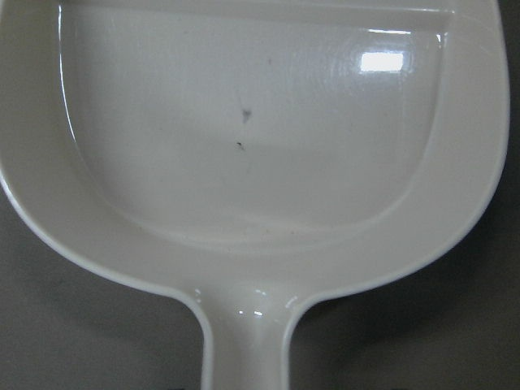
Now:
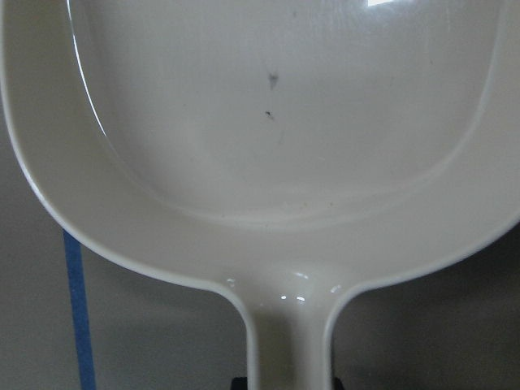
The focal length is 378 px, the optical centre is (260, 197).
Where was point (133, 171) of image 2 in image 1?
[21, 164]
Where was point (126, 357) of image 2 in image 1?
out of view
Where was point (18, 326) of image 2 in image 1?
out of view
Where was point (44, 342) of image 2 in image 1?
out of view
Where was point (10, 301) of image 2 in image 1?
out of view
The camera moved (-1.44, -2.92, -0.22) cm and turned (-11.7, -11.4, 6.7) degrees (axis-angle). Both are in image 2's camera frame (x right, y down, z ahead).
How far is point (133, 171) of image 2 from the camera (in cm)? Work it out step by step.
In image 1: (21, 164)
Lens distortion: small
With the camera's turn undone = (21, 164) rotated by (11.7, 11.4, -6.7) degrees = (104, 113)
Disparity in y = 113 - 171 = -58 px
Pixels from centre = 113 - 197 = -84 px
Depth = (focal length × move down - pixels from centre × move ahead) / disparity = (378 × (-2.92) - (-84) × (-0.22)) / (-58) = (-1103.76 - 18.48) / (-58) = -1122.24 / (-58) = 19.3 cm
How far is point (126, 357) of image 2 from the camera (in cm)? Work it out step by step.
In image 1: out of view, so can't triangulate
Depth ≈ 22.9 cm
